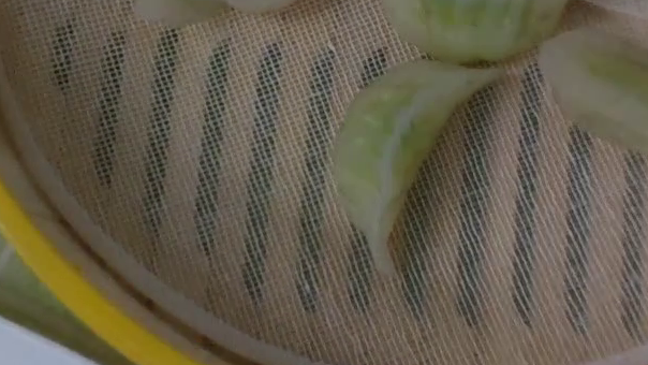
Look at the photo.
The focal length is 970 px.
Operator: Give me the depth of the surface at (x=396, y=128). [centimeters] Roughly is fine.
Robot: The z-distance from the camera to the surface at (x=396, y=128) is 24cm.
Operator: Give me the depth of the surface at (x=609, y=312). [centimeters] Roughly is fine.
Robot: The z-distance from the camera to the surface at (x=609, y=312) is 24cm.
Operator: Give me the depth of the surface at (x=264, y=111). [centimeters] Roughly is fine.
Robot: The z-distance from the camera to the surface at (x=264, y=111) is 25cm.
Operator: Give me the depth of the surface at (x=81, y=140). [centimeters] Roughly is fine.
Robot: The z-distance from the camera to the surface at (x=81, y=140) is 24cm.
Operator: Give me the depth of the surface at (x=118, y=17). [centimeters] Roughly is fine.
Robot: The z-distance from the camera to the surface at (x=118, y=17) is 25cm.
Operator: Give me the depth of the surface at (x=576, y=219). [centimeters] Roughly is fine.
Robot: The z-distance from the camera to the surface at (x=576, y=219) is 24cm.
